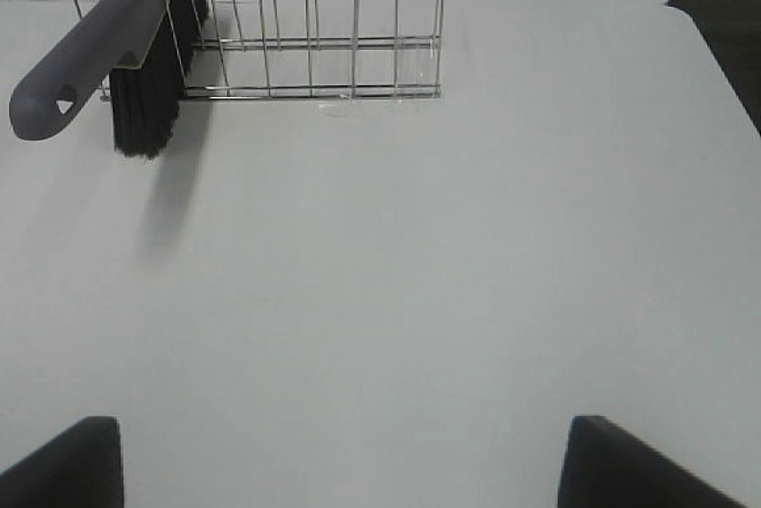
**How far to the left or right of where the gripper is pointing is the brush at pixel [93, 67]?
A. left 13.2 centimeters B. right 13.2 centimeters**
A

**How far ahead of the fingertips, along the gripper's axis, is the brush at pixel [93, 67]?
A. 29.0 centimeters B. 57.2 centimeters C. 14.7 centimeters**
A

